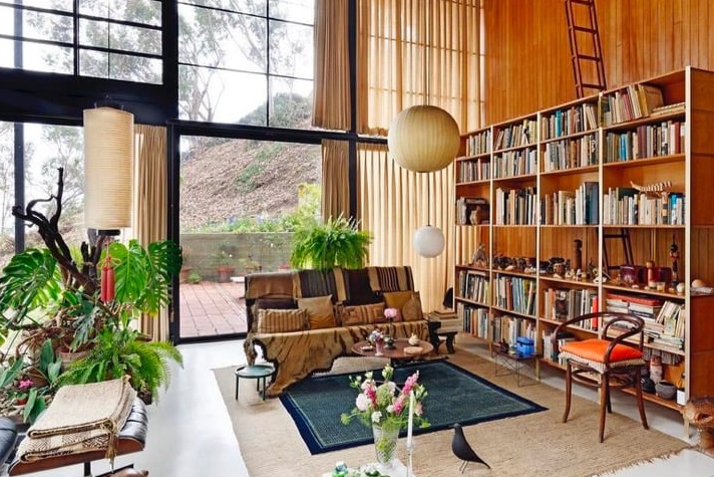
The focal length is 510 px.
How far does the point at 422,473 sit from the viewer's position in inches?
109

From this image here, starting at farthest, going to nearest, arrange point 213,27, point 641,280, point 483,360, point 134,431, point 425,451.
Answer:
point 213,27 > point 483,360 > point 641,280 > point 425,451 > point 134,431

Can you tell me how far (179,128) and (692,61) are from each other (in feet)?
16.5

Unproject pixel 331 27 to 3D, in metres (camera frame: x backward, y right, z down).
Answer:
(-6.14, -0.30, -2.56)

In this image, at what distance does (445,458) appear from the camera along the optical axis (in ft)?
9.61

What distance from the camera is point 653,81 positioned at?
3514 mm

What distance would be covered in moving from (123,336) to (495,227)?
3.80 m

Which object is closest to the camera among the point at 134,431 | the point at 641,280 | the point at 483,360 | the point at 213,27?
the point at 134,431

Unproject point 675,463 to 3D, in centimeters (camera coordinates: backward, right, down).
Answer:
(-275, 179, 126)

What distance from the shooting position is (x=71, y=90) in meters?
5.39

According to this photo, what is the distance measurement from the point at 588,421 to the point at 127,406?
2831mm

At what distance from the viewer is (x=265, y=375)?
397cm

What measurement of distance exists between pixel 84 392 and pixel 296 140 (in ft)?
13.0

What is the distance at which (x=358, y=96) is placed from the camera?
632cm

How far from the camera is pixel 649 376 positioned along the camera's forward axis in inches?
139

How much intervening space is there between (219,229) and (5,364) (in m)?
2.54

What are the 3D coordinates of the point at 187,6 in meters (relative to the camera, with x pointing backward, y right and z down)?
(-5.81, -1.88, -2.60)

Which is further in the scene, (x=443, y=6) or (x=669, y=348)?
(x=443, y=6)

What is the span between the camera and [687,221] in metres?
3.12

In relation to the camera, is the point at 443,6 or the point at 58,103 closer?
the point at 58,103

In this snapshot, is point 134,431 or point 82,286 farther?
point 82,286

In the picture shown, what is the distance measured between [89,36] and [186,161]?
5.04ft

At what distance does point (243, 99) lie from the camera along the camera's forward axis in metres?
6.02
